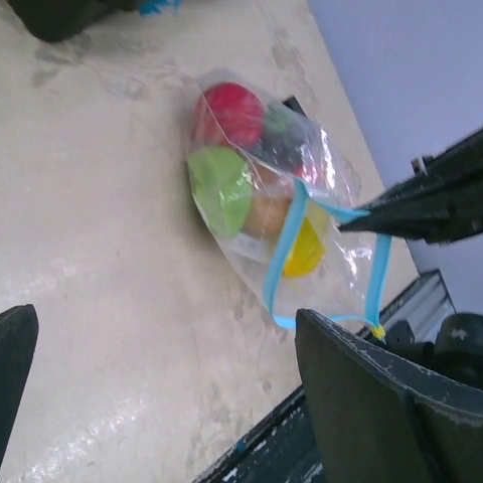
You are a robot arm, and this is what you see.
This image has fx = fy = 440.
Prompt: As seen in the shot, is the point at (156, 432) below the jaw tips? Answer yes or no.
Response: Yes

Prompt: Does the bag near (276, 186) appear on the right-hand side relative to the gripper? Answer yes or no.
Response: Yes

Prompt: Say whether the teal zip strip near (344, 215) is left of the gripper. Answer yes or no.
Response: No

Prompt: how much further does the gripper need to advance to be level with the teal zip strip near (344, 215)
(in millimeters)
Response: 171 mm

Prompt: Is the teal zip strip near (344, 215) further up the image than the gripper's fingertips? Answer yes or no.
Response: Yes

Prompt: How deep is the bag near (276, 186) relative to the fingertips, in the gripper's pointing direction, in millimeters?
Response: 201 mm

